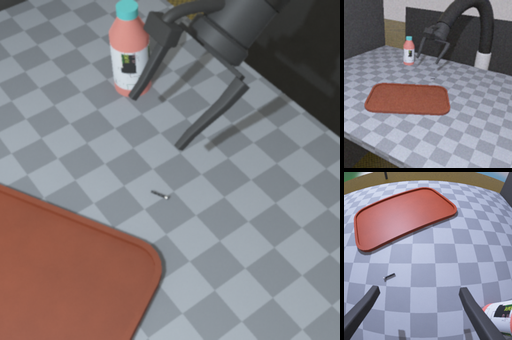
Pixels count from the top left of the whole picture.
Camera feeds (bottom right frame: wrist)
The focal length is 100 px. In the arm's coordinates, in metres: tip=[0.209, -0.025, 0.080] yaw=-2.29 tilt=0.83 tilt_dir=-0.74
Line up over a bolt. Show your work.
Bolt: pixel (388, 276)
Going straight down, the gripper lands at: (420, 296)
Error right in the image ≈ -0.061 m
Error up in the image ≈ 0.035 m
Image right, in the arm's axes = (cos(yaw), sin(yaw)) = (cos(-2.29), sin(-2.29)) = (-0.659, -0.752)
Image up, in the arm's axes = (-sin(yaw), cos(yaw)) = (0.752, -0.659)
Move = error right × image right + error up × image up = -0.061 × (-0.659, -0.752) + 0.035 × (0.752, -0.659) = (0.067, 0.023) m
New position = tip + move = (0.209, -0.025) + (0.067, 0.023) = (0.276, -0.002) m
Distance to move = √(0.067² + 0.023²) = 0.071 m
Lined up before the move (within 0.02 m)? 0.071 ≥ 0.02, so no
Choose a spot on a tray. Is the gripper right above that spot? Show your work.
Tray: pixel (399, 216)
Going straight down, the gripper lands at: (420, 296)
Error right in the image ≈ -0.063 m
Error up in the image ≈ 0.199 m
Image right, in the arm's axes = (cos(yaw), sin(yaw)) = (cos(-2.29), sin(-2.29)) = (-0.659, -0.752)
Image up, in the arm's axes = (-sin(yaw), cos(yaw)) = (0.752, -0.659)
Move = error right × image right + error up × image up = -0.063 × (-0.659, -0.752) + 0.199 × (0.752, -0.659) = (0.191, -0.084) m
New position = tip + move = (0.209, -0.025) + (0.191, -0.084) = (0.400, -0.109) m
Distance to move = √(0.191² + (-0.084)²) = 0.209 m
Lined up (within 0.02 m)? 0.209 ≥ 0.02, so no
